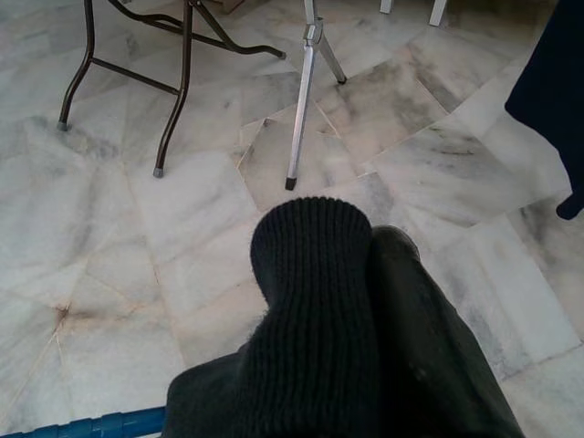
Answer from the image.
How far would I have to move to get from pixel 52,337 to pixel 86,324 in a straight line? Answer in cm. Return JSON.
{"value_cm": 7.7}
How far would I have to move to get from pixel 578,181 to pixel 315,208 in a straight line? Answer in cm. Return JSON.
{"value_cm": 93.2}
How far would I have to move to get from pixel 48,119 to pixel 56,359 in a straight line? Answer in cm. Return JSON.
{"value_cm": 77.9}
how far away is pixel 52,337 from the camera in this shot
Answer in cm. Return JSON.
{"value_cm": 81.2}
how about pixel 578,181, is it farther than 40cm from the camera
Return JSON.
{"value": true}
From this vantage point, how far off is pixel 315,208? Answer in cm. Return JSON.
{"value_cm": 7.3}
